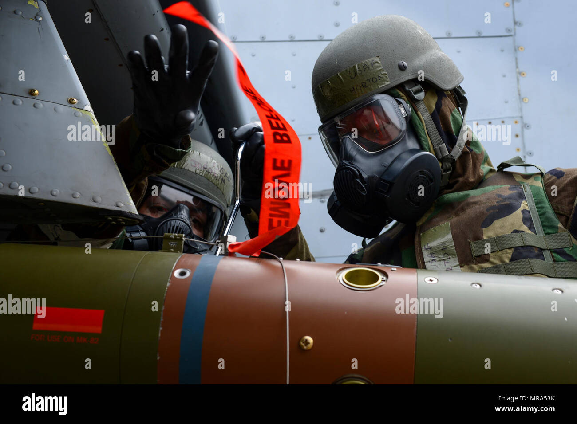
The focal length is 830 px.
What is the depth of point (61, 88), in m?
1.163
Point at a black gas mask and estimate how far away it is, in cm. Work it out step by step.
Location: (378, 166)
Opposite edges: (370, 97), (380, 232)
Apparent span = sqrt((380 - 370)**2 + (232 - 97)**2) = 135 px
Physical span ~ 22.9 cm
Depth = focal length * physical span / apparent span = 830 * 22.9 / 135 = 140.8 cm
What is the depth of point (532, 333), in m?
1.008
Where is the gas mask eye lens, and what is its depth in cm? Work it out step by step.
Location: (365, 126)
Opposite edges: (322, 140), (401, 115)
Apparent span = sqrt((401 - 322)**2 + (140 - 115)**2) = 83 px
Physical span ~ 14.4 cm
Depth = focal length * physical span / apparent span = 830 * 14.4 / 83 = 144.0 cm
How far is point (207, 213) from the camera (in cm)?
190.2
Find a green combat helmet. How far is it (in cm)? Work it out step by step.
Location: (385, 70)
Opposite edges: (324, 48), (466, 106)
Apparent span = sqrt((466 - 324)**2 + (106 - 48)**2) = 153 px
Physical span ~ 27.5 cm
Depth = focal length * physical span / apparent span = 830 * 27.5 / 153 = 149.2 cm
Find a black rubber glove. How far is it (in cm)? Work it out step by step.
Location: (169, 88)
Opposite edges: (158, 142), (181, 25)
Apparent span = sqrt((181 - 158)**2 + (142 - 25)**2) = 119 px
Physical span ~ 17.6 cm
Depth = focal length * physical span / apparent span = 830 * 17.6 / 119 = 122.8 cm
